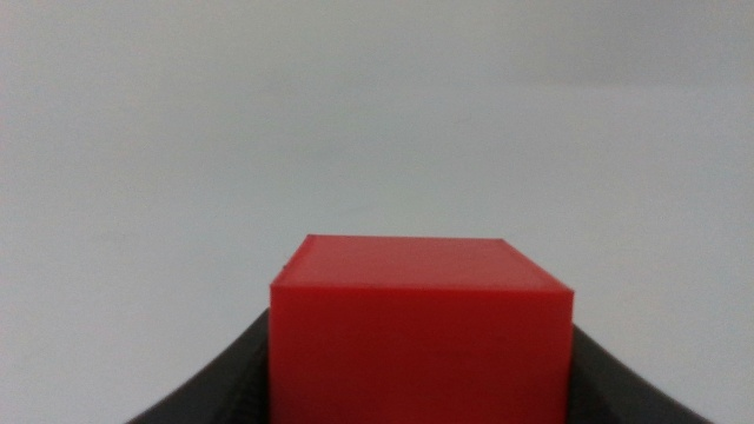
### Vertical misalignment, gripper frame, to the red cube: how much and which way? Roughly is fine.
Up by 0.02 m

